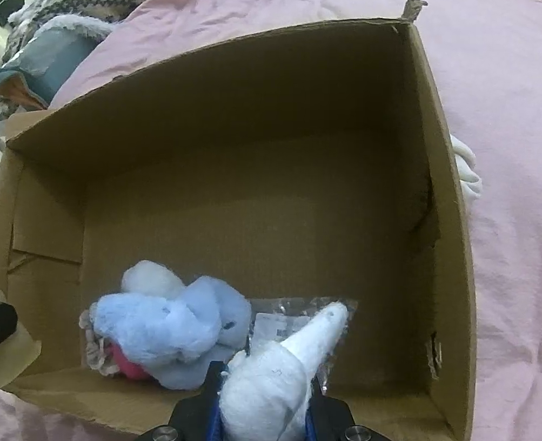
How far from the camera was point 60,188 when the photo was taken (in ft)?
0.828

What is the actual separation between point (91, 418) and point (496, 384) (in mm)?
230

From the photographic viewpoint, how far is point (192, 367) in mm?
173

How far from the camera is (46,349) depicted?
0.206 m

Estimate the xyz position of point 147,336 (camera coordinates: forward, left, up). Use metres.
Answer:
(0.148, 0.061, -0.055)

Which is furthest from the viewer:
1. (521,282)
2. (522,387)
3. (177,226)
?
(177,226)

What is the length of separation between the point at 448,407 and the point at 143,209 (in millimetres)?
251

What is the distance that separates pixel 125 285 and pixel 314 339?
0.133 m

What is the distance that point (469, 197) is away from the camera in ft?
0.666

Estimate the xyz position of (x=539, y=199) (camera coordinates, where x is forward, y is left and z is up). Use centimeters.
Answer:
(20.9, -22.0, 3.1)

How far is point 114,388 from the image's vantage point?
0.176m

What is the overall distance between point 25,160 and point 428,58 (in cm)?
44.6

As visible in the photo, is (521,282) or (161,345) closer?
(161,345)

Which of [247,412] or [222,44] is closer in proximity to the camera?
[247,412]

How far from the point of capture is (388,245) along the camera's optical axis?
20.2 cm

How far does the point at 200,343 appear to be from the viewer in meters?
0.155

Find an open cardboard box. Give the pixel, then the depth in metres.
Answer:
[450,250], 0.116 metres

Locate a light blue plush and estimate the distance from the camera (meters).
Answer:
(168,329), 0.147 meters

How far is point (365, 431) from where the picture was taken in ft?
0.228
